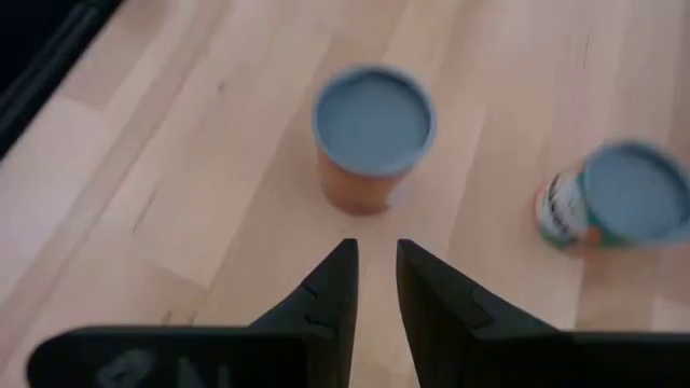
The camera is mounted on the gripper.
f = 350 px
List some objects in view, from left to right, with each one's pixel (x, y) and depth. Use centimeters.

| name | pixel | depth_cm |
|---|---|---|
| colorful printed cup | [372, 125] | 18.5 |
| colorful printed cup | [626, 192] | 21.0 |

